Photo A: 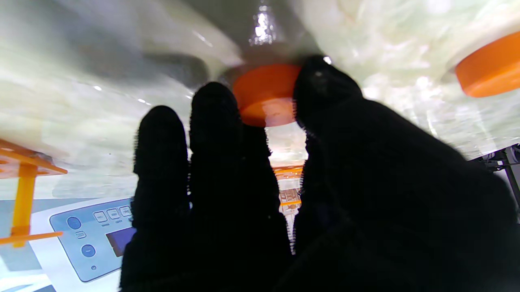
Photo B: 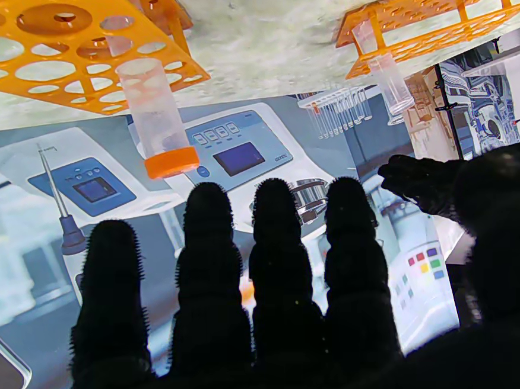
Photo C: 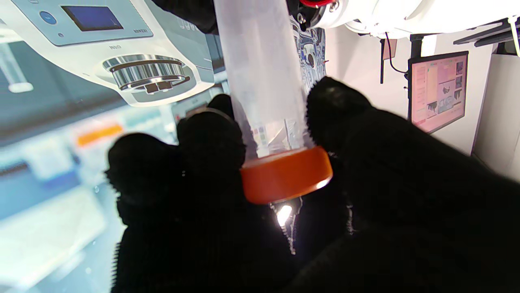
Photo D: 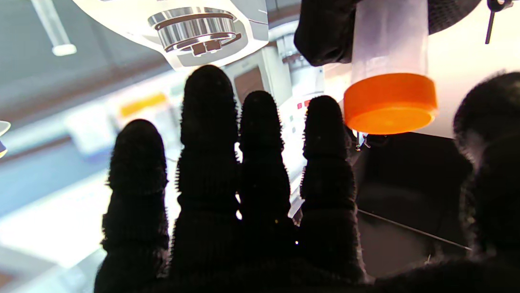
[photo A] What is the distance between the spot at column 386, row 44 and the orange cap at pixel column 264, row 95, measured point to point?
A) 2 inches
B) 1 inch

A) 2 inches

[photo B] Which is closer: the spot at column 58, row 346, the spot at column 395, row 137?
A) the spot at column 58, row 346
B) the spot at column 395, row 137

A) the spot at column 58, row 346

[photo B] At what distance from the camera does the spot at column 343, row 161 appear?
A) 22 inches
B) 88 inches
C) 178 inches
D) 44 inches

D) 44 inches

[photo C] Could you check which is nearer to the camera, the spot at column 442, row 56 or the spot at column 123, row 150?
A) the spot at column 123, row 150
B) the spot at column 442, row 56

A) the spot at column 123, row 150

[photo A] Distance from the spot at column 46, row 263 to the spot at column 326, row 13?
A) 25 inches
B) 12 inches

A) 25 inches

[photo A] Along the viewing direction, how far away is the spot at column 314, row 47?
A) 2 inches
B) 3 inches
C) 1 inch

B) 3 inches

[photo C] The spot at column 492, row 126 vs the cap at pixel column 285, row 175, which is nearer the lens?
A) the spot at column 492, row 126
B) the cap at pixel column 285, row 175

B) the cap at pixel column 285, row 175

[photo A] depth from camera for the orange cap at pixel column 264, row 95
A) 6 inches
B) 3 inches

B) 3 inches

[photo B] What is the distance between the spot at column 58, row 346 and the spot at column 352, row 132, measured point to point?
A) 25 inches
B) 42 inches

B) 42 inches

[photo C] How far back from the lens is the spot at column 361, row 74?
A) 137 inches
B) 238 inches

A) 137 inches

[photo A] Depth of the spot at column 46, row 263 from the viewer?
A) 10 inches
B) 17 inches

B) 17 inches

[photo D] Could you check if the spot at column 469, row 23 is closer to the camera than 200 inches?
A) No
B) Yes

B) Yes

